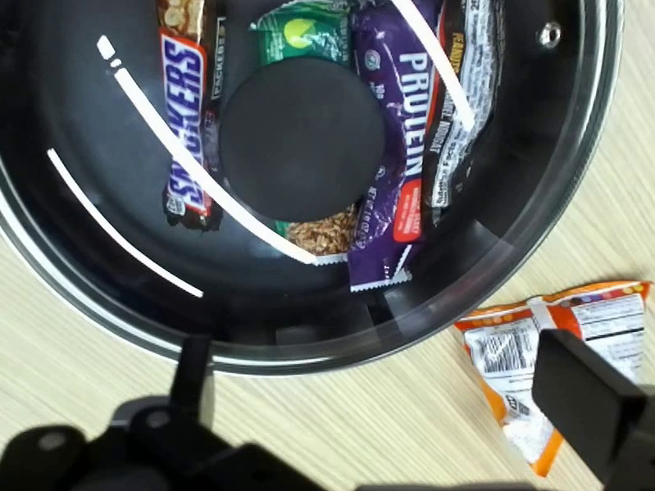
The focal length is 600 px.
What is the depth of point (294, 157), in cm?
21.2
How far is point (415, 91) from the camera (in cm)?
27.6
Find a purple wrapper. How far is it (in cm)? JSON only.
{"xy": [397, 70], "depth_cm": 27.1}
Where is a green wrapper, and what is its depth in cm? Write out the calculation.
Position in the image: (306, 29)
Opposite edges: (258, 33), (349, 33)
Size in the image = 349 - 258 = 91 px
Physical size ≈ 4.2 cm
Depth = focal length * physical size / size in the image = 600 * 4.2 / 91 = 27.7 cm
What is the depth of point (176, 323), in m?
0.31
